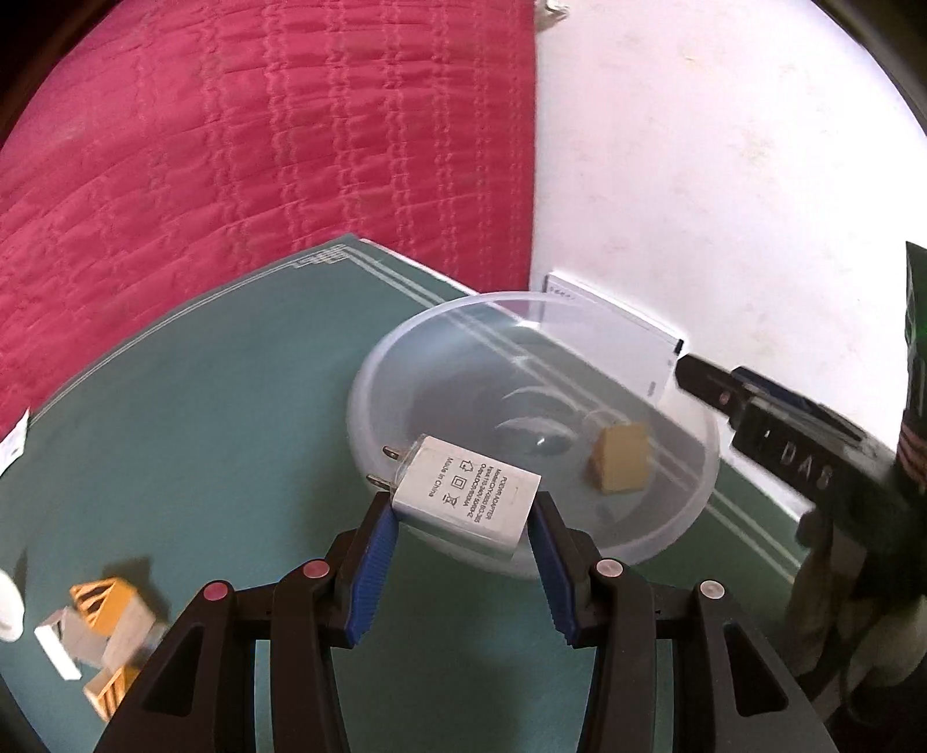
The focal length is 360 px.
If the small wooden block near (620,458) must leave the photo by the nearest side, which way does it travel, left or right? right
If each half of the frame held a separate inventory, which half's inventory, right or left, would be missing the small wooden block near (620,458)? left
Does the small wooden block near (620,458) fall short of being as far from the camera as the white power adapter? no
